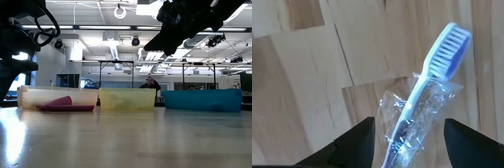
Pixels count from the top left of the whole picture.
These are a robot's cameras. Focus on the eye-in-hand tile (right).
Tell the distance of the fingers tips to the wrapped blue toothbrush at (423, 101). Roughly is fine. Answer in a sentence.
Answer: The straight-line distance between the gripper tips and the wrapped blue toothbrush at (423, 101) is 3 cm.
